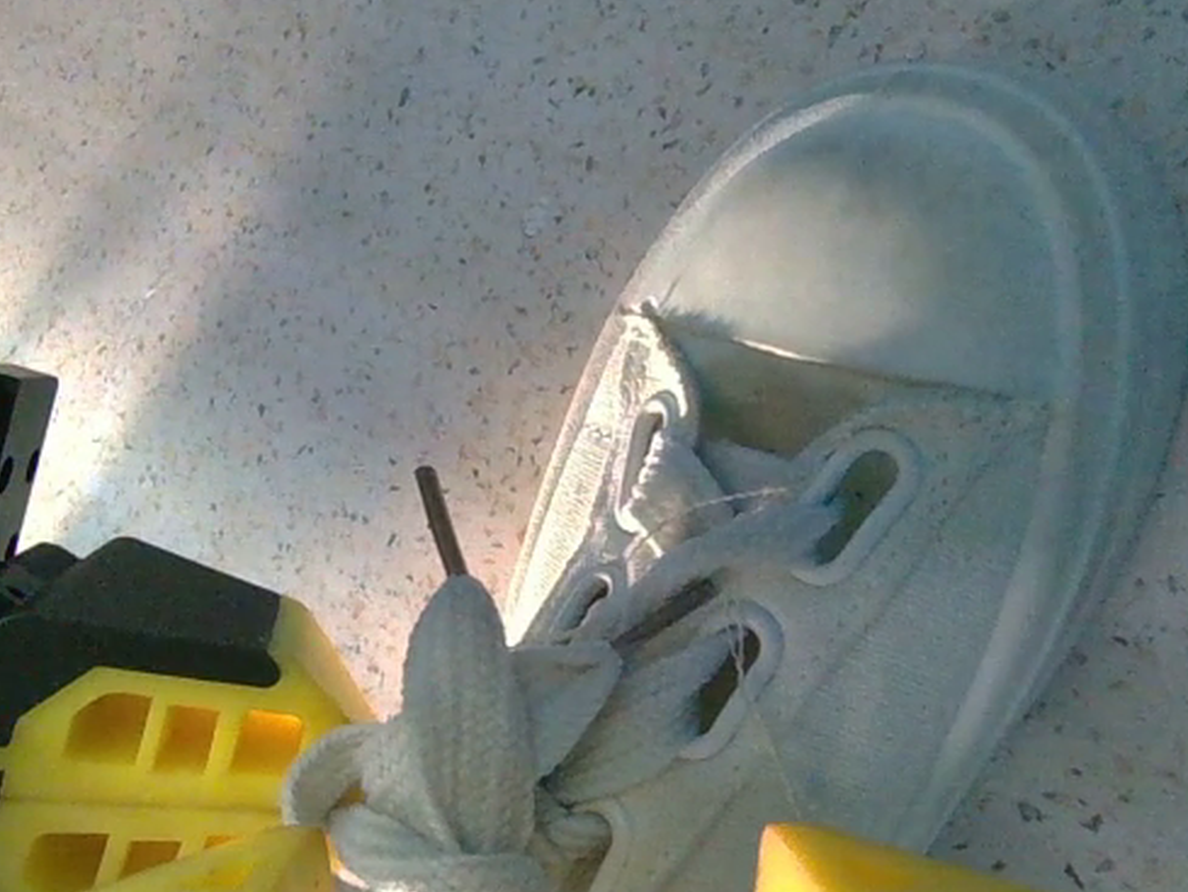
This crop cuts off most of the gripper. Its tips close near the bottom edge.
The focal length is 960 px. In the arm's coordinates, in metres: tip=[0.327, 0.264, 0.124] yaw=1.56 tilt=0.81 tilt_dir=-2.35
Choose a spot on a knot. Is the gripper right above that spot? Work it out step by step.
Knot: pixel (455, 766)
Where the gripper would land: (756, 784)
Offset right in the picture ≈ -0.026 m
Offset up in the picture ≈ 0.006 m
Picture right, in the arm's axes = (cos(yaw), sin(yaw)) = (cos(1.56), sin(1.56)) = (0.011, 1.000)
Picture up, in the arm's axes = (-sin(yaw), cos(yaw)) = (-1.000, 0.011)
Move = offset right * picture right + offset up * picture up = -0.026 * (0.011, 1.000) + 0.006 * (-1.000, 0.011) = (-0.006, -0.026) m
New position = tip + move = (0.327, 0.264) + (-0.006, -0.026) = (0.321, 0.238) m
Distance to move = sqrt((-0.006)^2 + (-0.026)^2) = 0.027 m
Lined up (within 0.02 m)? 0.027 >= 0.02, so no
